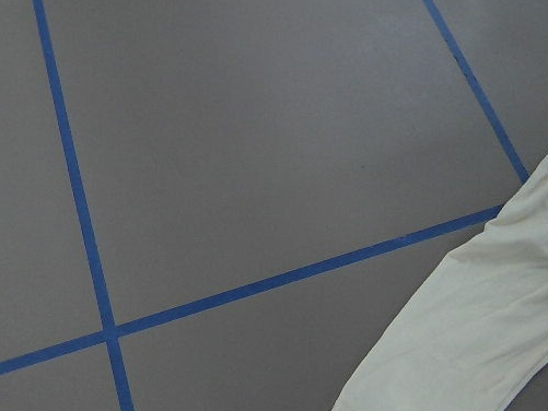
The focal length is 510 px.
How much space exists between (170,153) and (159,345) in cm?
18.0

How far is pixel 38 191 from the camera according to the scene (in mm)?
466

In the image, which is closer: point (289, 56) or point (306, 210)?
point (306, 210)

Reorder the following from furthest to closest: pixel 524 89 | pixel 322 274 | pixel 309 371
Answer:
pixel 524 89 → pixel 322 274 → pixel 309 371

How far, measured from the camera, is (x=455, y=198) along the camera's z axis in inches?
18.81

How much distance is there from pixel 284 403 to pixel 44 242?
253mm

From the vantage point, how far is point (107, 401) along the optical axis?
400 millimetres

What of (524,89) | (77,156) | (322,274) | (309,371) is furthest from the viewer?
(524,89)

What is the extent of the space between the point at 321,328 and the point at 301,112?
212 millimetres

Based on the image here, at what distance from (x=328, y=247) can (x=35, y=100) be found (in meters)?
0.322

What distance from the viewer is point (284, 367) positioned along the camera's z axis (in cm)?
41.5

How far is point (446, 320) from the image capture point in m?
0.430

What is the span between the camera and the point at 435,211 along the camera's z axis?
472 mm

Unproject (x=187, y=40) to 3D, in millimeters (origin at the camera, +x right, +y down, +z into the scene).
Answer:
(-90, -171, 534)

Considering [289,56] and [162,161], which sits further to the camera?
[289,56]

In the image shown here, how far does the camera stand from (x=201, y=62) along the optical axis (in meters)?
0.524

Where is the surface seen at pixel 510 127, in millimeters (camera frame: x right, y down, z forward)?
(233, -77, 508)

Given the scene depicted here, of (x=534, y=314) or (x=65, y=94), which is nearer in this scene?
(x=534, y=314)

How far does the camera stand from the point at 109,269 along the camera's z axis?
1.445 feet

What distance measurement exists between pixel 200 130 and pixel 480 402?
34.4 centimetres

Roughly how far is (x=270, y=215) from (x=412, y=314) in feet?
0.495

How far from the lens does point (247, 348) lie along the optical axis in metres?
0.419

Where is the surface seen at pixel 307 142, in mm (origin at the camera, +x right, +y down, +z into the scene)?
(33, -61, 493)
